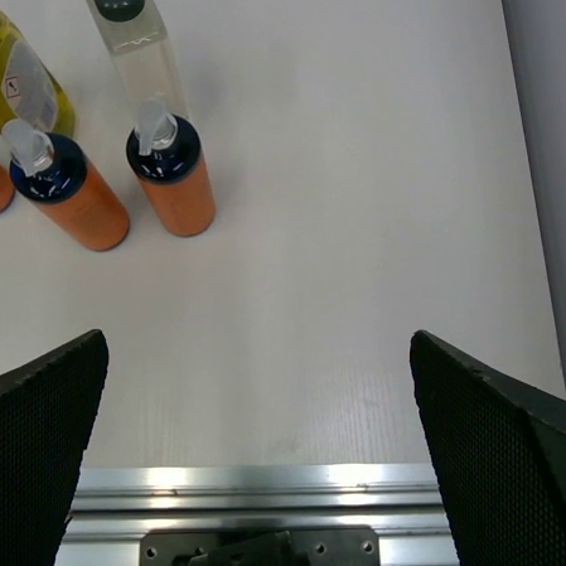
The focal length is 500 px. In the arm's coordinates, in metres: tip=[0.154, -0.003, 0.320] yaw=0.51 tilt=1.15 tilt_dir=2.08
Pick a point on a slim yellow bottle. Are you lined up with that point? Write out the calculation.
Slim yellow bottle: at (9, 86)
Where the gripper would land, going straight down: (257, 385)
Gap right in the picture ~ -0.203 m
Gap up in the picture ~ 0.231 m
Picture right, in the arm's axes = (cos(yaw), sin(yaw)) = (cos(0.51), sin(0.51)) = (0.873, 0.488)
Picture up, in the arm's axes = (-sin(yaw), cos(yaw)) = (-0.488, 0.873)
Move = gap right * picture right + gap up * picture up = -0.203 * (0.873, 0.488) + 0.231 * (-0.488, 0.873) = (-0.290, 0.103) m
Target = tip + move = (0.154, -0.003) + (-0.290, 0.103) = (-0.136, 0.100) m
Distance to move = sqrt((-0.290)**2 + 0.103**2) = 0.308 m
Lined up (within 0.02 m)? 0.308 >= 0.02, so no
